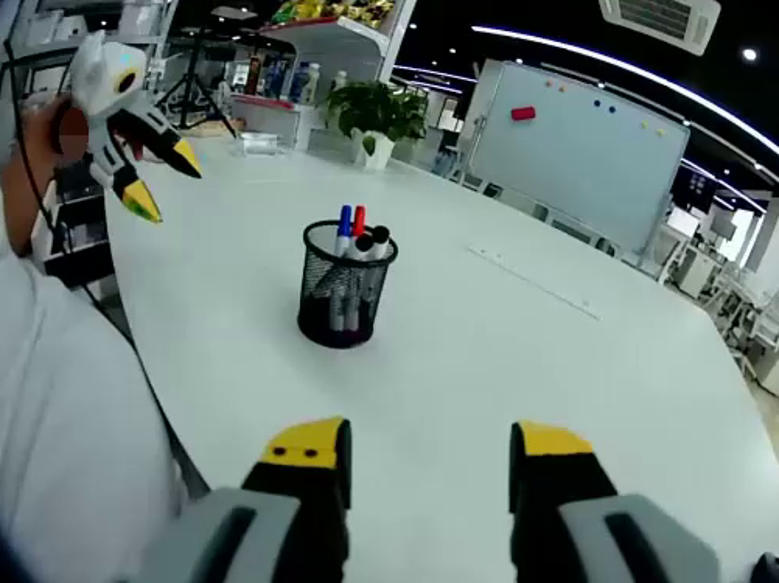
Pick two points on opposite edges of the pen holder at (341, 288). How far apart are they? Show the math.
Real size: about 7.2 cm
Edge pixels: (303, 274), (379, 298)
Size in the image = sqrt((379 - 303)^2 + (298 - 274)^2) = 80 px
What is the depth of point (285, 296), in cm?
34.2
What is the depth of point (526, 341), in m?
0.409
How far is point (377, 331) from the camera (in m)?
0.341
